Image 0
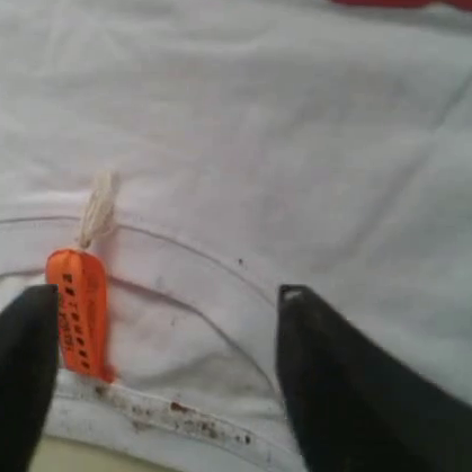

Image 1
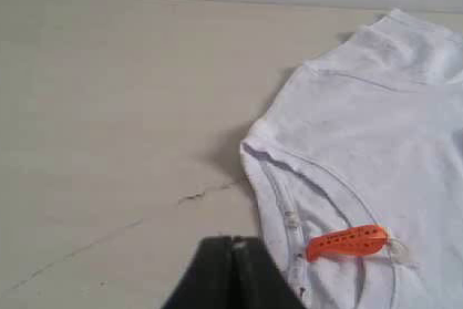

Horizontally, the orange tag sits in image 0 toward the left.
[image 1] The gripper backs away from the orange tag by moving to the left.
